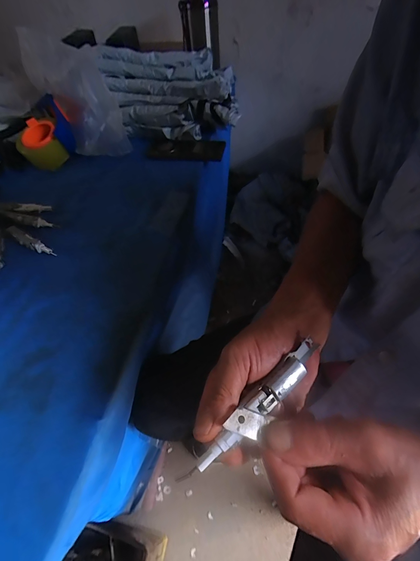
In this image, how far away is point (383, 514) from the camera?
162mm

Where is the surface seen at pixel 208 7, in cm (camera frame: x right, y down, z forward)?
(-0.2, -60.7, 62.3)

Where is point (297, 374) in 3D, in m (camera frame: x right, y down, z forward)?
(0.068, 0.073, 0.218)

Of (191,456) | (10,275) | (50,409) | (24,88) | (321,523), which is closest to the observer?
(321,523)

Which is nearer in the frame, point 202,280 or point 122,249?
point 122,249

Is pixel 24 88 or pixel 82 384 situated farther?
pixel 24 88

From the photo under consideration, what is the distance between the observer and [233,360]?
0.713ft

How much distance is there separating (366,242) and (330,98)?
0.785m

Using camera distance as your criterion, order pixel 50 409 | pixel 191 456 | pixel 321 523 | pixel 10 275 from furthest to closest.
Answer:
pixel 191 456, pixel 10 275, pixel 50 409, pixel 321 523

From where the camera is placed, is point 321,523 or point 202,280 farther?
point 202,280

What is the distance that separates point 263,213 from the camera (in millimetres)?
1077

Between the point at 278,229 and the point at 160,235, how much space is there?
0.731 m

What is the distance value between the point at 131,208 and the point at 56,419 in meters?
0.338

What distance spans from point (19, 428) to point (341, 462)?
0.301 m

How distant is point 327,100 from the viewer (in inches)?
33.93

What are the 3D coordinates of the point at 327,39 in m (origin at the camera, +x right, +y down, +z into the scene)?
(0.315, -0.645, 0.750)

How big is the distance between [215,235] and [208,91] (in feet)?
1.039

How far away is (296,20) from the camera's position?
29.35 inches

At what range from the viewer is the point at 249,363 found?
0.718 ft

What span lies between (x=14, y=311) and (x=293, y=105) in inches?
39.01

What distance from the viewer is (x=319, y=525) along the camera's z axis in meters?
0.163

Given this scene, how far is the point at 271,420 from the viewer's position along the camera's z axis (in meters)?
0.203

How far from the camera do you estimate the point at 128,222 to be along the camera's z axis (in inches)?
18.46
